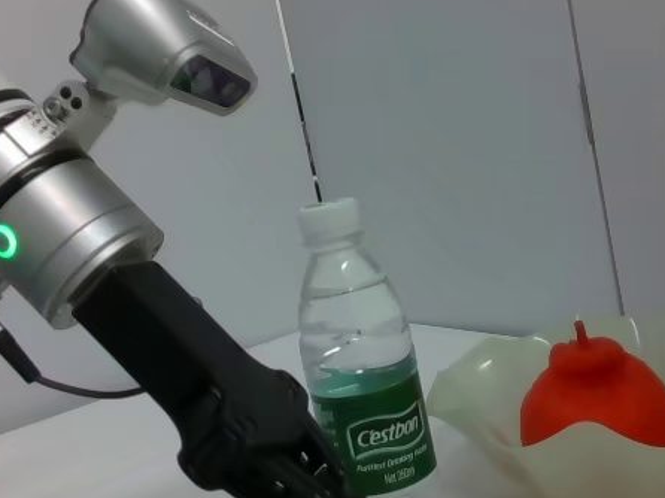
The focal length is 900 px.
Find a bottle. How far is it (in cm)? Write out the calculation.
Location: (364, 369)
Edges: (328, 203), (385, 493)
Apparent span = √((385 − 328)² + (493 − 203)²) = 296 px
True span ≈ 14.8 cm
Depth = focal length × true span / apparent span = 900 × 14.8 / 296 = 45.0 cm
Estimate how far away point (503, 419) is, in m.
0.555
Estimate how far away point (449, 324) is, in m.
0.893
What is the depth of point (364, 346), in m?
0.451
